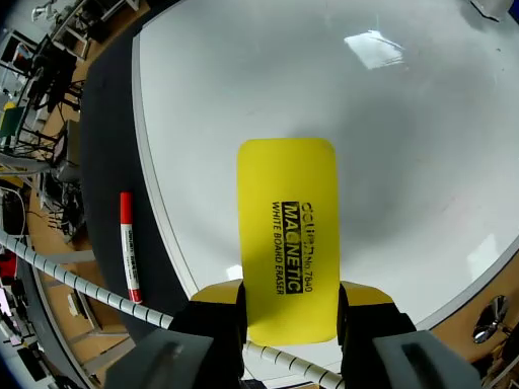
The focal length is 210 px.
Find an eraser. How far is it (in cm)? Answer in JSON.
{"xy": [287, 196], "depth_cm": 9.4}
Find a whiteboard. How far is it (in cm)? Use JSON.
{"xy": [368, 94], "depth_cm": 18.1}
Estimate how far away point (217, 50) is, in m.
0.203
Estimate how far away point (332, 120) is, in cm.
18.2
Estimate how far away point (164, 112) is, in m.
0.202
